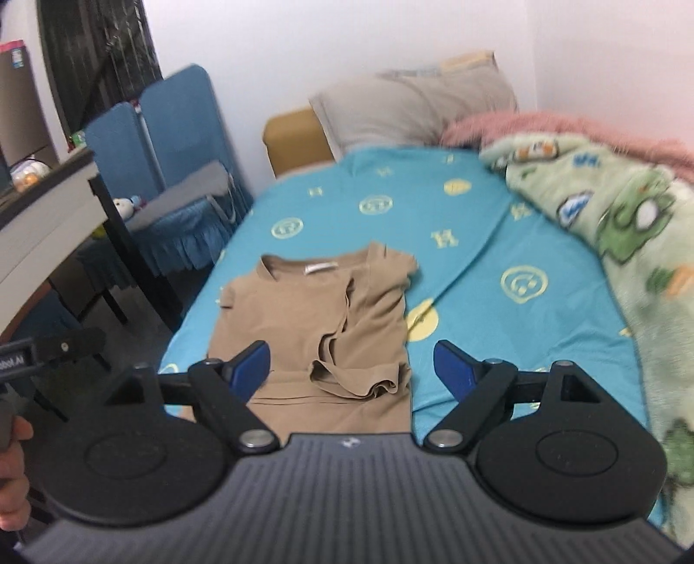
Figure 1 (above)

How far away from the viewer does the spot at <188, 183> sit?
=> 1156 millimeters
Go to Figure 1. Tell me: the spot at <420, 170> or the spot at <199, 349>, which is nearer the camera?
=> the spot at <199, 349>
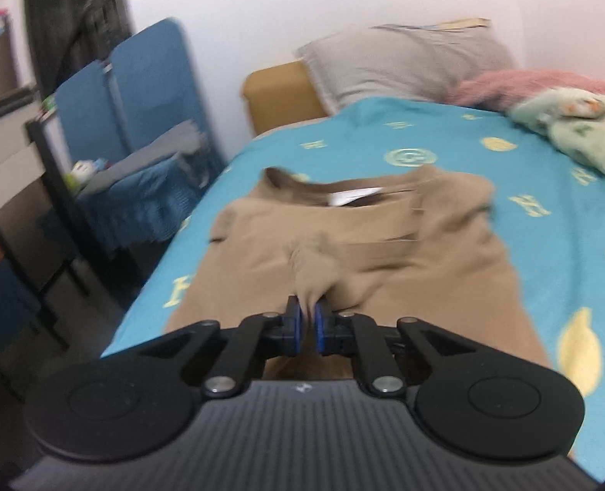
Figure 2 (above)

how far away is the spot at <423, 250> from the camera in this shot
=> 203 millimeters
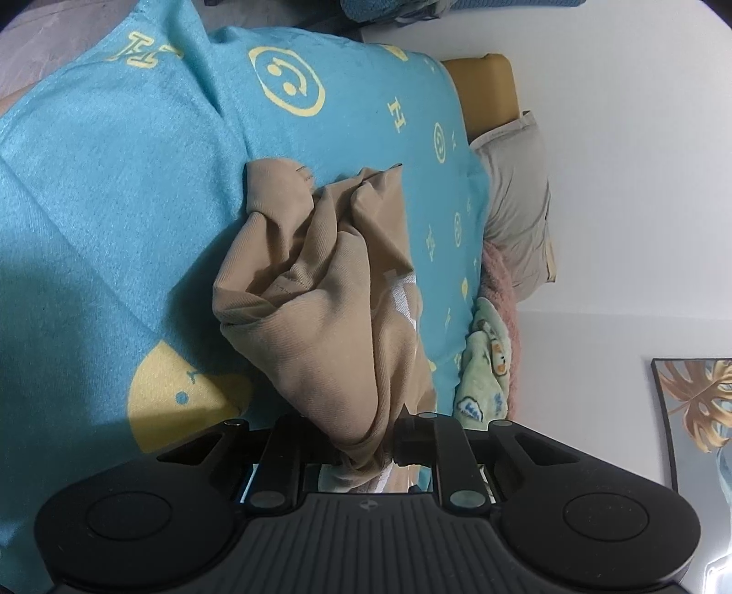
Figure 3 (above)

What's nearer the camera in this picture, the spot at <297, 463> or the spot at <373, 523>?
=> the spot at <373, 523>
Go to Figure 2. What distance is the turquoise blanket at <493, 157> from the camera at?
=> 375 millimeters
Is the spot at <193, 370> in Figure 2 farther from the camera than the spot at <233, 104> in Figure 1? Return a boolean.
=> false
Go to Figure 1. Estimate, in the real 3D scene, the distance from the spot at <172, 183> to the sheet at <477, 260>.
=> 1315 millimeters
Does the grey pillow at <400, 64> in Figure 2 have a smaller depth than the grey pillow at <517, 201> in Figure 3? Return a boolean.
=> true
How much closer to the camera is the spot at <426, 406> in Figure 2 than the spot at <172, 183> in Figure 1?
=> 1205 millimeters
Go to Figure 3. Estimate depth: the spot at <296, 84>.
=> 203 millimeters
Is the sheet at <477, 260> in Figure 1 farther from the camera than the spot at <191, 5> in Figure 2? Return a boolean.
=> false
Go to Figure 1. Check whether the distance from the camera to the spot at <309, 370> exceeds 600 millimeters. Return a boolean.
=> false
